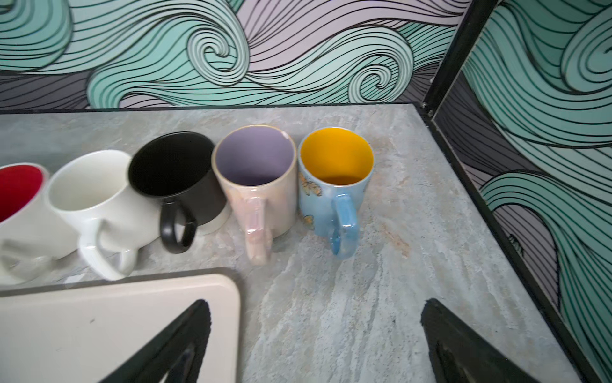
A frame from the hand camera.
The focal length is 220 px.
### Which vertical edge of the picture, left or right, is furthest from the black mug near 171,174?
right

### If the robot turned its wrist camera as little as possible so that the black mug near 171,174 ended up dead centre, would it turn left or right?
left

